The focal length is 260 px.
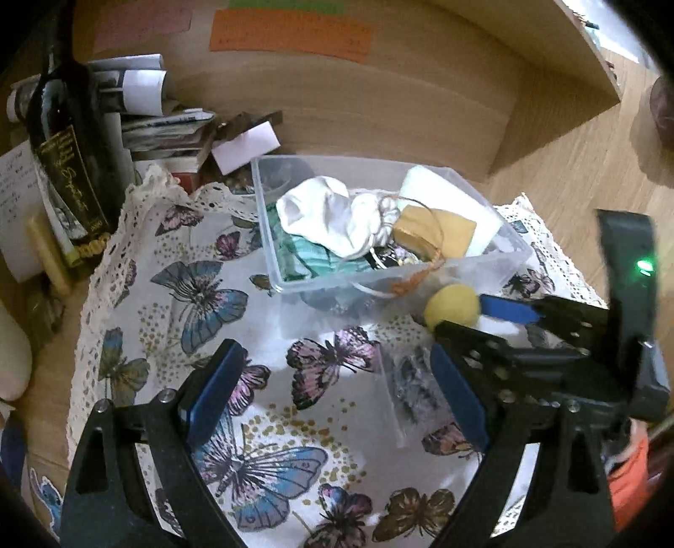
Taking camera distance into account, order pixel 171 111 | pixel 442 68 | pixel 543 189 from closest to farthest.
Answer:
pixel 171 111 → pixel 442 68 → pixel 543 189

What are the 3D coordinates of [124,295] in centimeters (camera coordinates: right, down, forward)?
(-17.9, 1.9, 16.4)

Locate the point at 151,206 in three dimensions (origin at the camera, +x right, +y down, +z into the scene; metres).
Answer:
(-0.179, -0.064, 0.196)

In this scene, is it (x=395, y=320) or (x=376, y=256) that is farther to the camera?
(x=395, y=320)

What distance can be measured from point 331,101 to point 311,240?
242mm

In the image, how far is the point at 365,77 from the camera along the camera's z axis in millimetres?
281

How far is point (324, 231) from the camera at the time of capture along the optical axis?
17.7cm

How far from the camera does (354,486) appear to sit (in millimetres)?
117

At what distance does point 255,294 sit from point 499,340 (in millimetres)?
183

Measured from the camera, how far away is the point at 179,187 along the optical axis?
18.9 cm

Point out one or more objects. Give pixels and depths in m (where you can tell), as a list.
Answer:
- clear plastic bin (485,261)
- white box (244,148): 0.245 m
- white drawstring pouch (329,219): 0.182 m
- yellow ball (451,299): 0.186 m
- dark wine bottle (68,139)
- yellow sponge (438,232): 0.204 m

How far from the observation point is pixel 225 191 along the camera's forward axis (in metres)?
0.241

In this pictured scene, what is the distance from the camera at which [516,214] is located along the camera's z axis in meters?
0.390

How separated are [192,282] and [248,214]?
3.95 inches

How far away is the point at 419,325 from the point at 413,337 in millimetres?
15

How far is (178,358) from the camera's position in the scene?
0.152 meters

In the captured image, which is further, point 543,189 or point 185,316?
point 543,189

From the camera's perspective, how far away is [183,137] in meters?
0.181
